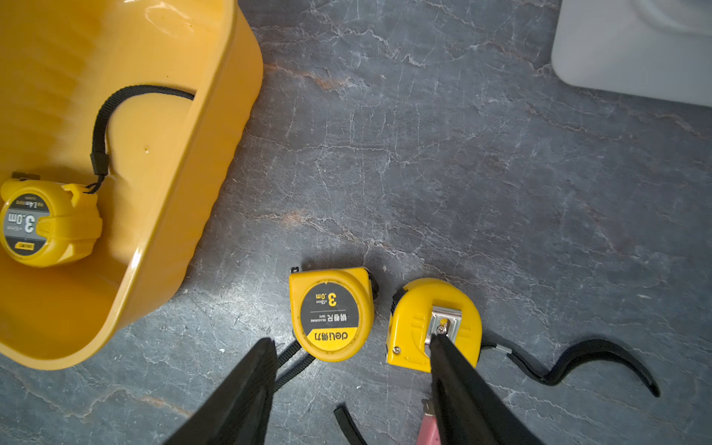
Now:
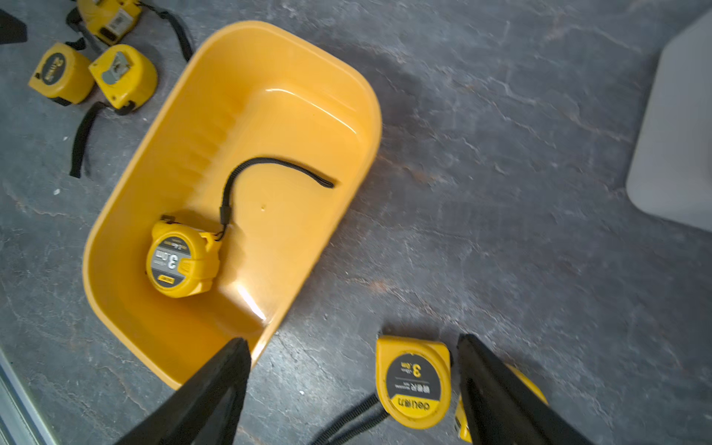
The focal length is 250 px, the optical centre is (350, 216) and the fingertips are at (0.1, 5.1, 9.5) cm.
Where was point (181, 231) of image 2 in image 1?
[35, 186]
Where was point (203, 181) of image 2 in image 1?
[67, 127]
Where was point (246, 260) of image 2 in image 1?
[135, 214]
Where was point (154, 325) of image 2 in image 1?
[25, 305]
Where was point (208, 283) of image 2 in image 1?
[86, 245]
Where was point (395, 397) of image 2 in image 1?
[311, 333]
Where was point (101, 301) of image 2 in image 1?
out of view
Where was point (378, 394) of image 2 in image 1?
[295, 333]
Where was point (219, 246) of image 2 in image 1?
[95, 199]
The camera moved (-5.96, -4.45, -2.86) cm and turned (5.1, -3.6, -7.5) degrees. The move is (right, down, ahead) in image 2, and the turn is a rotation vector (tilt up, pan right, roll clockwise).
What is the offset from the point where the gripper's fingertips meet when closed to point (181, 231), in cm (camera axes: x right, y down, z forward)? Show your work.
Match in image 1: (35, 186)
Lens distortion: small
Corrected for the turn = (35, 186) rotated by (-5.1, 3.6, 7.5) degrees = (81, 173)
Disparity in x = 81 − 181 = -100 px
Pixels from centre = 81 − 350 = -269 px
Depth = (focal length × move right − pixels from centre × move ahead) / disparity = (250 × (-5.96) − (-269) × (-2.86)) / (-100) = (-1490 − 769.34) / (-100) = -2259.34 / (-100) = 22.6 cm
Right of the camera = (x − centre x) × depth / focal length = (181 − 350) × 22.6 / 250 = -15.3 cm
Down from the camera = (y − centre y) × depth / focal length = (231 − 216) × 22.6 / 250 = 1.4 cm
Offset = (right, down, depth) − fingertips = (-15.3, 1.4, 22.6) − (0.1, 5.1, 9.5) = (-15.4, -3.7, 13.1) cm
Would closing now pinch that exact spot? no
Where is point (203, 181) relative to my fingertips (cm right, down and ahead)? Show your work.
Match in image 1: (67, 127)
Lens distortion: small
Corrected for the turn = (67, 127) rotated by (-5.1, 3.6, 7.5) degrees = (119, 124)
Disparity in x = 119 − 203 = -84 px
Pixels from centre = 119 − 350 = -231 px
Depth = (focal length × move right − pixels from centre × move ahead) / disparity = (250 × (-5.96) − (-231) × (-2.86)) / (-84) = (-1490 − 660.66) / (-84) = -2150.66 / (-84) = 25.6 cm
Right of the camera ≈ -15.2 cm
Down from the camera ≈ -3.3 cm
Offset = (right, down, depth) − fingertips = (-15.2, -3.3, 25.6) − (0.1, 5.1, 9.5) = (-15.3, -8.4, 16.1) cm
Would closing now pinch that exact spot? no
